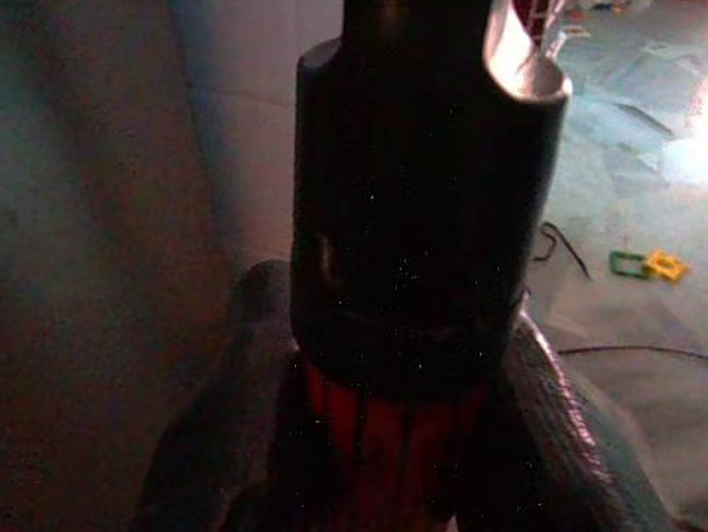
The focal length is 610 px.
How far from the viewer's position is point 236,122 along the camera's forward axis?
2.408ft

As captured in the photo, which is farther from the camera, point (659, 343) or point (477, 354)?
point (659, 343)

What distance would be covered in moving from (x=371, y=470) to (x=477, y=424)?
14 mm

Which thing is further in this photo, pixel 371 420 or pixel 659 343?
pixel 659 343

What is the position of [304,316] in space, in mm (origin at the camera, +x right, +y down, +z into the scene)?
(-5, 6, 65)

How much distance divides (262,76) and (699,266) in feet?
3.19

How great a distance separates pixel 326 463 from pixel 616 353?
42.01 inches

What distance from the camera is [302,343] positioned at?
67mm

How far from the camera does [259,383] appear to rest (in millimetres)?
65

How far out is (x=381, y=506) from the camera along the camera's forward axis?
0.07m

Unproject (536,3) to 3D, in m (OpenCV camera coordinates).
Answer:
(0.151, -0.217, 0.504)

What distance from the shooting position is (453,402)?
6.5cm

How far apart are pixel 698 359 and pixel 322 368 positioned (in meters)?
1.13

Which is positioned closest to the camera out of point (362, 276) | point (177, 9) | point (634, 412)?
point (362, 276)

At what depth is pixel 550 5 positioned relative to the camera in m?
0.51

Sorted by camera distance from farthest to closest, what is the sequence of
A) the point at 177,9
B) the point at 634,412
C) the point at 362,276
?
the point at 634,412, the point at 177,9, the point at 362,276

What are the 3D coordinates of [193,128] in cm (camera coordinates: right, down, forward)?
(-17.5, -14.9, 64.9)

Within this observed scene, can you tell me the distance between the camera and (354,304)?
2.37 inches

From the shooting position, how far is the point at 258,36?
25.39 inches

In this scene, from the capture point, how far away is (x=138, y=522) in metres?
0.06

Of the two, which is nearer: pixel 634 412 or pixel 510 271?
pixel 510 271
